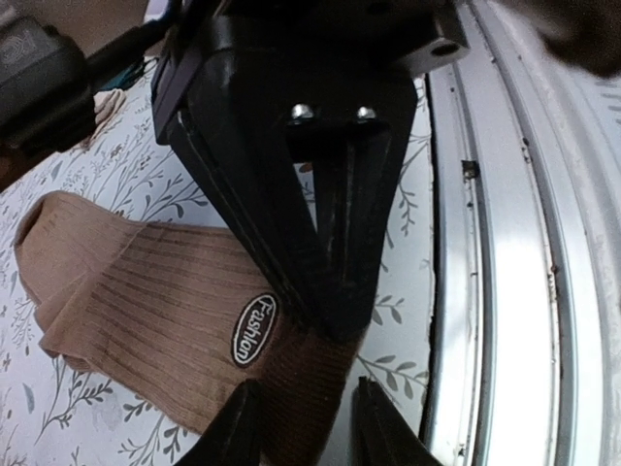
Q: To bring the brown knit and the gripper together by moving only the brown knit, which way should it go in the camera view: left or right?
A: right
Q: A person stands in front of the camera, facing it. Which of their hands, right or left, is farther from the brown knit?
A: left
